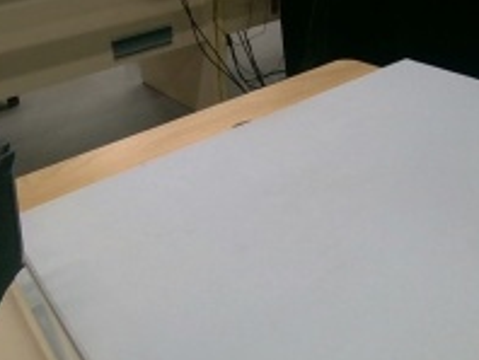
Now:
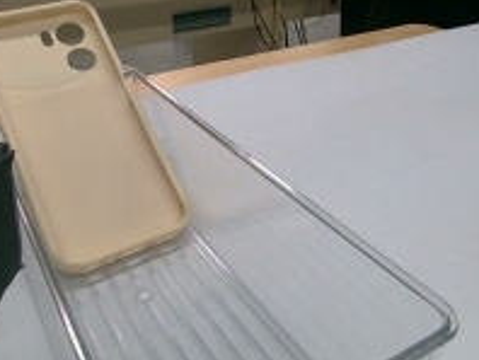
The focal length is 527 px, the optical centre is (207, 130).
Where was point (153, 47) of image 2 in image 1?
[97, 75]
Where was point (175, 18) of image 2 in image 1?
[114, 44]
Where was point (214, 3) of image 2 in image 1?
[152, 25]
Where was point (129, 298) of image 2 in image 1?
out of view
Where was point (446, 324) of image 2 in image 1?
out of view
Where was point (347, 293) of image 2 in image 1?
out of view
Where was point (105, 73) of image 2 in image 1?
out of view
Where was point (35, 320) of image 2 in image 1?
out of view
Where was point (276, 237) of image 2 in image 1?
out of view
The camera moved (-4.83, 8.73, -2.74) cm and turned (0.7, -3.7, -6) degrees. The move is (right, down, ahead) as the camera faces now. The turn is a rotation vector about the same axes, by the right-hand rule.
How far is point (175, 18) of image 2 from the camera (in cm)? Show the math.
Same point in image 1: (114, 44)
Lens distortion: small
With the camera's turn undone = (114, 44) rotated by (-0.7, 3.7, 6) degrees = (158, 44)
Shift in y = 44 - 18 = 26 px
Pixels from centre = 44 - 130 = -86 px
Depth = (focal length * move down - pixels from centre * move ahead) / shift = (527 * 8.73 - (-86) * (-2.74)) / 26 = (4600.71 - 235.64) / 26 = 4365.07 / 26 = 167.9 cm
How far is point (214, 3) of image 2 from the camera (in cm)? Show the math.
Same point in image 1: (152, 25)
Lens distortion: small
With the camera's turn undone = (152, 25) rotated by (-0.7, 3.7, 6) degrees = (197, 29)
Shift in y = 29 - 3 = 26 px
Pixels from centre = 29 - 130 = -101 px
Depth = (focal length * move down - pixels from centre * move ahead) / shift = (527 * 8.73 - (-101) * (-2.74)) / 26 = (4600.71 - 276.74) / 26 = 4323.97 / 26 = 166.3 cm
